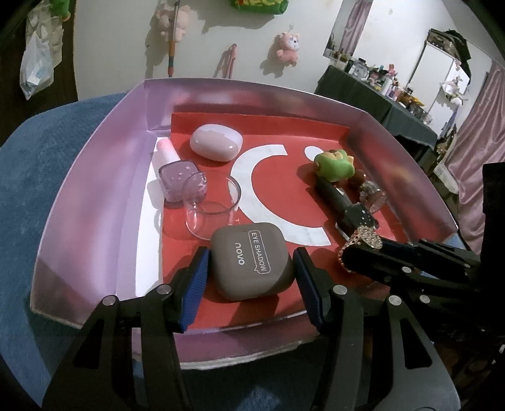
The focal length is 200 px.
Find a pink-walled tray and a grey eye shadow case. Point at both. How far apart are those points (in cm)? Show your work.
Pink-walled tray: pixel (94, 196), depth ≈ 9.4 cm
Grey eye shadow case: pixel (251, 262), depth ≈ 10.9 cm
Difference in the image plane ≈ 10.6 cm
Depth difference = 10.9 - 9.4 = 1.5 cm
Distance = √(difference in the image plane² + depth difference²) = √(10.6² + 1.5²) = 10.7 cm
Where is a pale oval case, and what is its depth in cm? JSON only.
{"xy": [216, 142], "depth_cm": 17.8}
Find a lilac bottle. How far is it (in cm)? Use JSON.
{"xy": [177, 180], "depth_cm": 14.7}
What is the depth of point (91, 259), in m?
0.080
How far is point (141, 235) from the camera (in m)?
0.128
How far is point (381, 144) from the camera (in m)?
0.227
